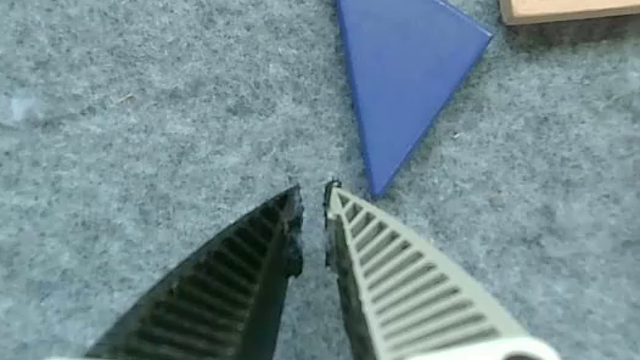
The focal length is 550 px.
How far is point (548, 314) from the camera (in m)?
0.129
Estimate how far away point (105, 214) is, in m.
0.136
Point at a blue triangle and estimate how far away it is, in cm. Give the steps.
Location: (414, 46)
Edge pixels: (347, 61), (491, 35)
Size in pixels = √((491 − 347)² + (61 − 35)²) = 146 px
Real size ≈ 3.3 cm
Depth = focal length × real size ÷ size in pixels = 550 × 3.3 ÷ 146 = 12.4 cm
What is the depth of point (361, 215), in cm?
11.2
